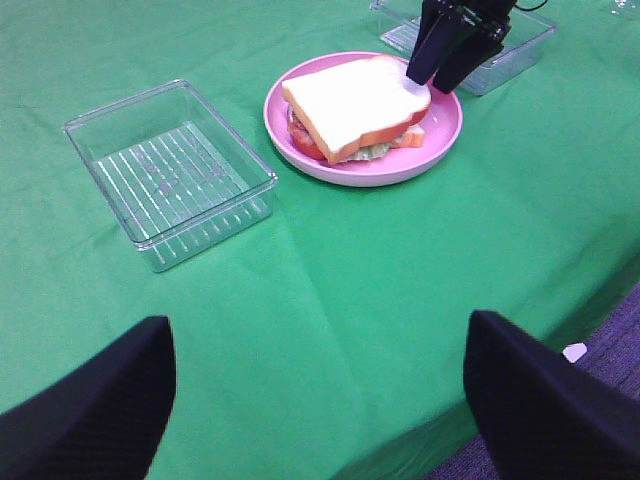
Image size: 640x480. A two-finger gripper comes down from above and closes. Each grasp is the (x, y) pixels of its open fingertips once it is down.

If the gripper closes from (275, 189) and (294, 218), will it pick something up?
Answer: No

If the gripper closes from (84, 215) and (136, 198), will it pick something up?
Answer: Yes

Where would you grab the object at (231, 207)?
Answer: [[209, 159], [254, 141]]

